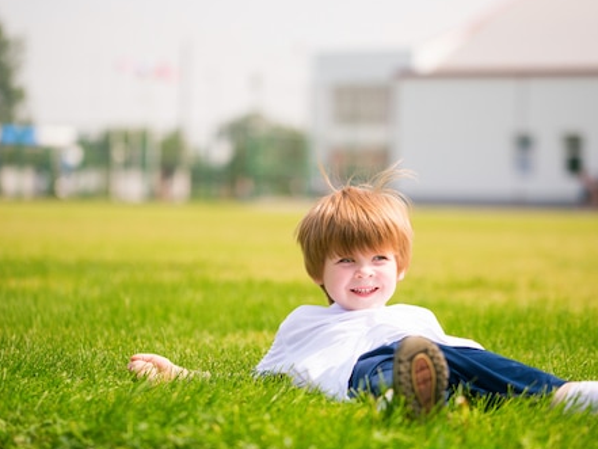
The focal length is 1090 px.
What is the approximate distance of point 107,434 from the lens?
2.79m

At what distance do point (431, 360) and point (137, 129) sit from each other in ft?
170

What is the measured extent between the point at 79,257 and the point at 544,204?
1499 inches

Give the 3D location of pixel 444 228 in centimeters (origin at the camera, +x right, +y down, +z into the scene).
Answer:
(305, 8, 2273)

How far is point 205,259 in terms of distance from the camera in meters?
11.6

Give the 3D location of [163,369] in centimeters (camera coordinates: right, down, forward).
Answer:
(-47, 50, 375)

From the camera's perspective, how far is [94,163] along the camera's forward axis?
161 feet

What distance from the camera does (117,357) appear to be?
435 centimetres

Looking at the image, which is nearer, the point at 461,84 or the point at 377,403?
the point at 377,403

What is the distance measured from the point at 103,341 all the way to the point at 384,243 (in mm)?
1824

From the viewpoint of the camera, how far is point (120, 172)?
159ft

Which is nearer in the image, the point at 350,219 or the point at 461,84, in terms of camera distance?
the point at 350,219

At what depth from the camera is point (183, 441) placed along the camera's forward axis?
2667 mm

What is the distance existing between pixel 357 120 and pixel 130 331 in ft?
164

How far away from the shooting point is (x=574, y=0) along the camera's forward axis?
54125 millimetres

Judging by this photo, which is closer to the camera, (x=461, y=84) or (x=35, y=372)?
(x=35, y=372)

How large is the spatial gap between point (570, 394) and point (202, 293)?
4.59m

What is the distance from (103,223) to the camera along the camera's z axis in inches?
872

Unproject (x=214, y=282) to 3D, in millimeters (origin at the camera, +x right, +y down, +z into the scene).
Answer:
(-665, 462, 8619)

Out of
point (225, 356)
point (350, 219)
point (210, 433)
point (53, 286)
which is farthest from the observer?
point (53, 286)

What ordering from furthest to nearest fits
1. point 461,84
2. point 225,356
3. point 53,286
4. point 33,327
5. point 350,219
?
point 461,84
point 53,286
point 33,327
point 225,356
point 350,219

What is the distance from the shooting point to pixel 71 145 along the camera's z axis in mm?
49707

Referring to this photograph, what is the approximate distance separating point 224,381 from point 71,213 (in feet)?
82.5
